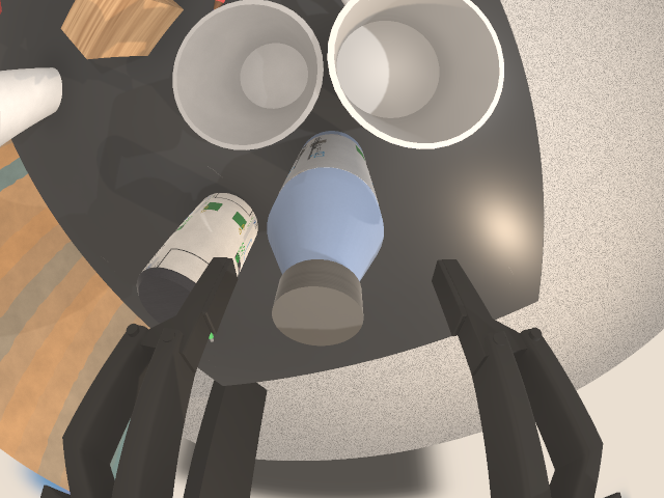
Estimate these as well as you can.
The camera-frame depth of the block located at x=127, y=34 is 11.3 centimeters.
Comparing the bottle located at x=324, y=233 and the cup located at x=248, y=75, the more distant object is the cup.
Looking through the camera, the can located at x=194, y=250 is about 16.7 centimeters away.
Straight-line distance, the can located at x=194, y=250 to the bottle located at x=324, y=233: 11.3 centimeters.
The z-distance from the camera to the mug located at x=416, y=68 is 17.2 centimeters.
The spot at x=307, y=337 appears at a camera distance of 9.2 centimeters.
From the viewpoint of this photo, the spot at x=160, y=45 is 15.7 centimeters away.
